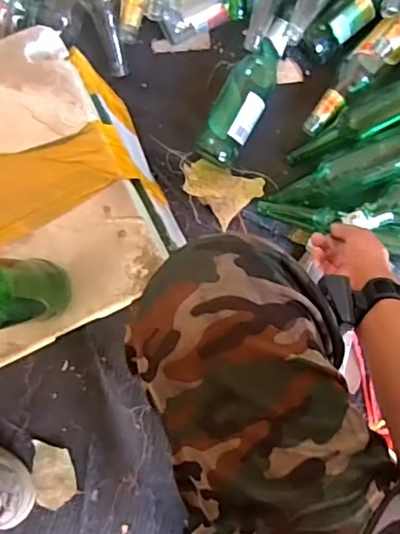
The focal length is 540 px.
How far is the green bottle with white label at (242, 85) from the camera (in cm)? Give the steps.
Opposite edges: (283, 20), (210, 161)
Physical size ≈ 24.4 cm
Apparent size = √((283 - 210)² + (161 - 20)²) = 159 px
Depth = focal length · physical size / apparent size = 540 · 24.4 / 159 = 82.9 cm
